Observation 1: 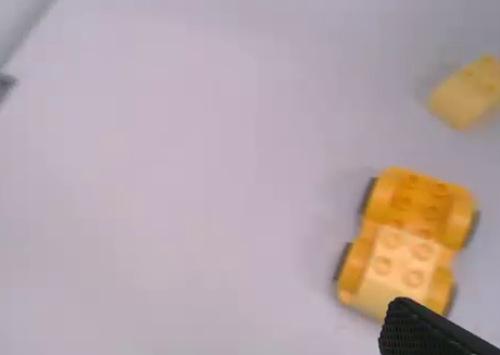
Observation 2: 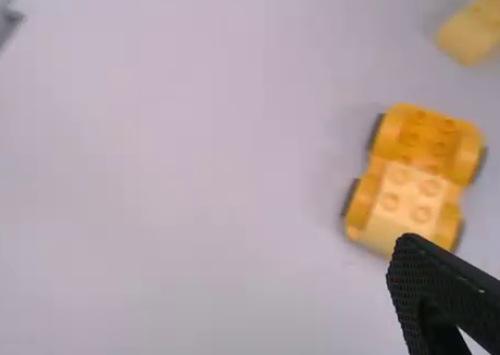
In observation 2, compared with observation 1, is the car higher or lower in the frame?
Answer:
higher
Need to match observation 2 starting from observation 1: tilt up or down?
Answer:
down
